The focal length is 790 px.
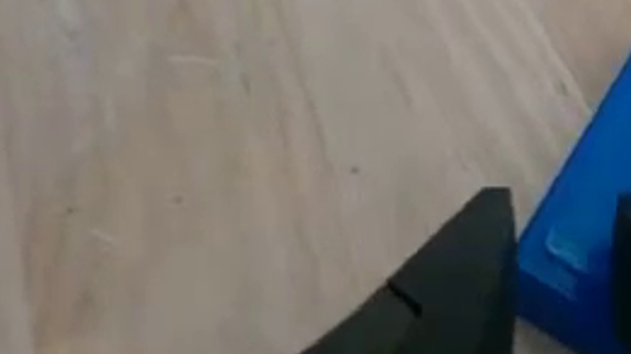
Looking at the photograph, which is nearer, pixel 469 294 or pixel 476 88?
pixel 469 294

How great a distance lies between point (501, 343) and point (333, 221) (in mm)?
41

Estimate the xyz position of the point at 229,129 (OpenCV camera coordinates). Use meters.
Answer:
(-0.012, -0.007, 0.124)

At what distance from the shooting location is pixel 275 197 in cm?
11.9

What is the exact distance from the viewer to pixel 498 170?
118 mm

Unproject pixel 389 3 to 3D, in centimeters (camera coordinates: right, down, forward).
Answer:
(1.2, -2.9, 13.1)

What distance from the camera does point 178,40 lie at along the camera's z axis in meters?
0.130

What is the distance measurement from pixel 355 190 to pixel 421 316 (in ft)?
0.165

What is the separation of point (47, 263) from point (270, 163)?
0.105 ft

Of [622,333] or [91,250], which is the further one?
[91,250]

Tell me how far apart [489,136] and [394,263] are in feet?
0.081

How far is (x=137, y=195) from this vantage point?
0.120m

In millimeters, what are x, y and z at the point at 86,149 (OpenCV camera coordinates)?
(-32, -5, 124)

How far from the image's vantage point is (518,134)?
12.0cm

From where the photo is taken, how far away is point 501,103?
0.403 feet

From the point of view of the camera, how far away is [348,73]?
126mm

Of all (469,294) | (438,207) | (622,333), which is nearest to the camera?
(469,294)

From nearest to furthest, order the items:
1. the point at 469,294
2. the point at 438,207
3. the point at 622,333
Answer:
the point at 469,294 → the point at 622,333 → the point at 438,207

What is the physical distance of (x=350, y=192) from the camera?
4.66 inches

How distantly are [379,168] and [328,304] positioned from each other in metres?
0.021

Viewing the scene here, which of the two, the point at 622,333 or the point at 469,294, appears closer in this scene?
the point at 469,294

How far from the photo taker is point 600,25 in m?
0.127
